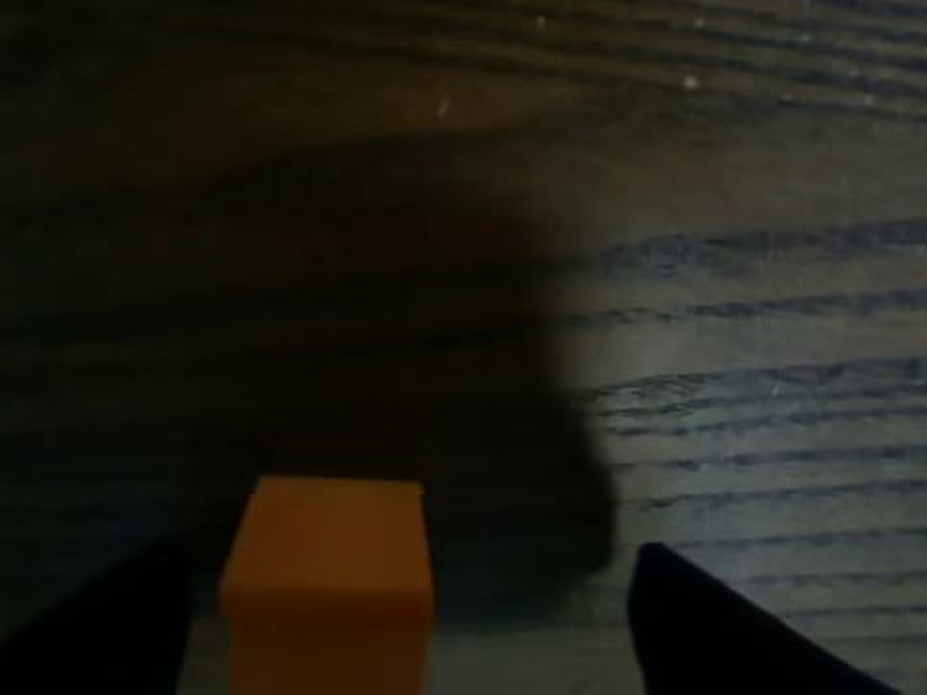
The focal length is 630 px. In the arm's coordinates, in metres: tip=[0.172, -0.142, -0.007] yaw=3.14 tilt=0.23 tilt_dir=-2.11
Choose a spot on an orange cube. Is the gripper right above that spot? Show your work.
Orange cube: pixel (327, 578)
Spot straight below the gripper: (403, 580)
Gap right in the picture ~ -0.010 m
Gap up in the picture ~ 0.015 m
Picture right, in the arm's axes = (cos(yaw), sin(yaw)) = (cos(3.14), sin(3.14)) = (-1.000, 0.002)
Picture up, in the arm's axes = (-sin(yaw), cos(yaw)) = (-0.002, -1.000)
Move = gap right * picture right + gap up * picture up = -0.010 * (-1.000, 0.002) + 0.015 * (-0.002, -1.000) = (0.010, -0.015) m
Goal = tip + move = (0.172, -0.142) + (0.010, -0.015) = (0.182, -0.157) m
Length of the move = sqrt(0.010**2 + (-0.015)**2) = 0.018 m
Lined up (within 0.02 m)? 0.018 < 0.02, so yes
